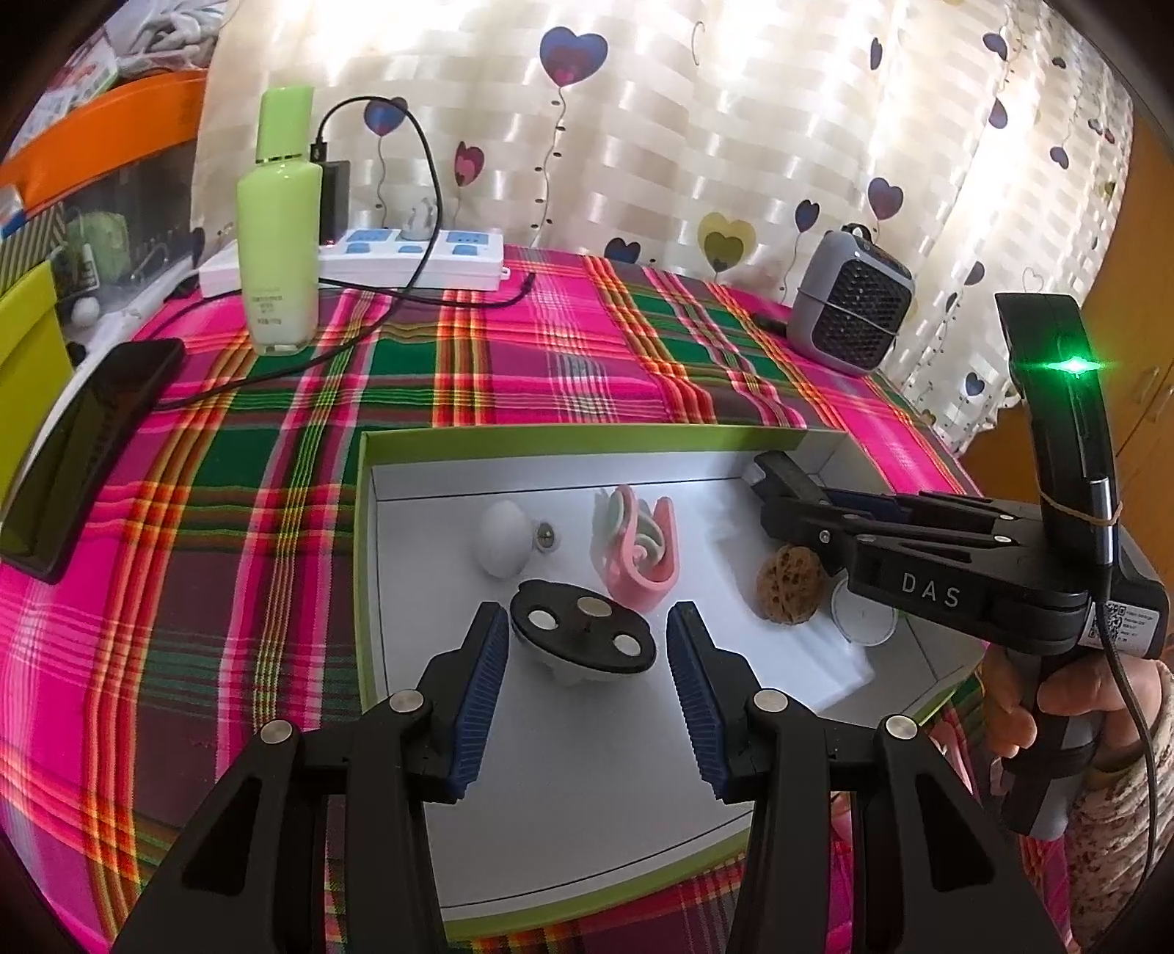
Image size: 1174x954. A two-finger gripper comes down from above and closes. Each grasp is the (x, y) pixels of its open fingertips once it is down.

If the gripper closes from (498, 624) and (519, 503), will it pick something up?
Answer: No

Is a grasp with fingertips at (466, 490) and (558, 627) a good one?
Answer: No

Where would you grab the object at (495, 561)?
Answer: [[443, 546], [557, 566]]

